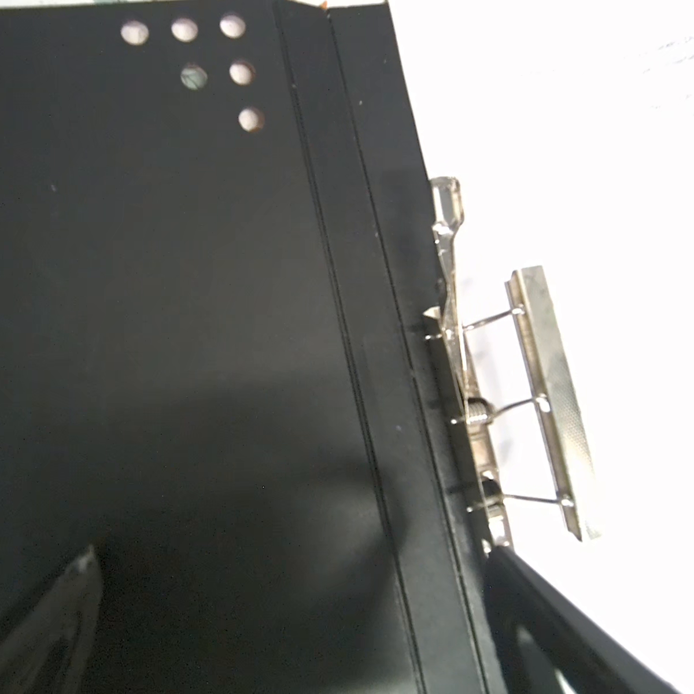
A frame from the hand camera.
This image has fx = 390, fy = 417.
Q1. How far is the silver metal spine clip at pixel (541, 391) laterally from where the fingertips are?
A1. Approximately 0.067 m to the right.

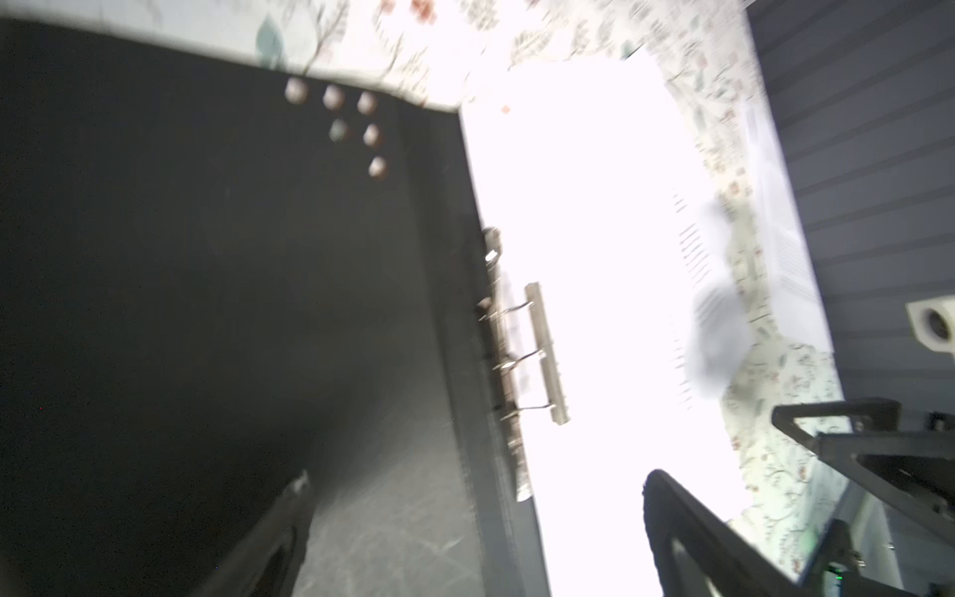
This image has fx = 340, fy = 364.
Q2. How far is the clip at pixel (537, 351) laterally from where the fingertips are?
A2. Approximately 0.031 m to the right.

